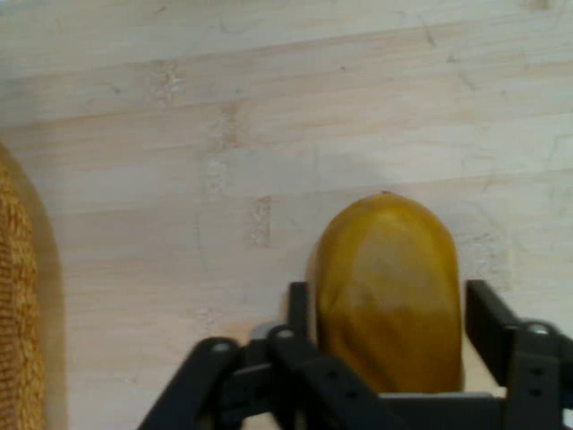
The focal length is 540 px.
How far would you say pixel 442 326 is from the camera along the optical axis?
0.172 m

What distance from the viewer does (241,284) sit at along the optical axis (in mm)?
238

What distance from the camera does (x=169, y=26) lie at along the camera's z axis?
27.0cm

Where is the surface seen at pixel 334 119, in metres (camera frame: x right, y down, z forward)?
(0.021, -0.043, 0.246)

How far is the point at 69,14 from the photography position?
0.281 metres

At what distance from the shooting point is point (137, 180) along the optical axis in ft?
0.841

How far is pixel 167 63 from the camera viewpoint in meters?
0.266

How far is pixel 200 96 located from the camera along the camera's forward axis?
26.0 cm

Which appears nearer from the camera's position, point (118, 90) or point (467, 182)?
point (467, 182)

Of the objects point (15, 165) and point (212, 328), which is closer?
point (212, 328)

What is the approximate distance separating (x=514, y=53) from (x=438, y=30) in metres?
0.035

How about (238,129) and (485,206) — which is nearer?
(485,206)

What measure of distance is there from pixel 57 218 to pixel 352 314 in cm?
15.8

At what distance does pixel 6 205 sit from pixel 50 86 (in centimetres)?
7.8

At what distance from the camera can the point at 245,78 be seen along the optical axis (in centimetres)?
25.8

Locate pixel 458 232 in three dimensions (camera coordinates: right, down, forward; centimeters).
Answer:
(7.2, 0.8, 22.7)

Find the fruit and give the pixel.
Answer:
[387, 287]

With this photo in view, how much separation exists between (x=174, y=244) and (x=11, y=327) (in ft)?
0.237
